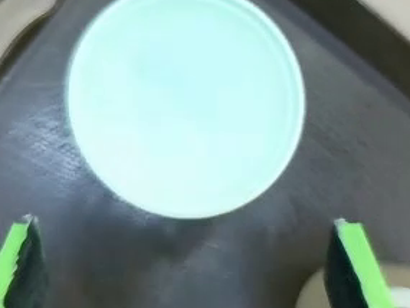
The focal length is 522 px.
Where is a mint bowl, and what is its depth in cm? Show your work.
Location: (183, 101)
Opposite edges: (65, 99), (304, 99)
Size in the image = 304 - 65 = 239 px
Real size ≈ 11.4 cm
Distance = focal length × real size / size in the image = 522 × 11.4 / 239 = 24.9 cm
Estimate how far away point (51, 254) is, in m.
0.274
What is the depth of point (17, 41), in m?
0.289
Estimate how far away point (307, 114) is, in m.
0.307
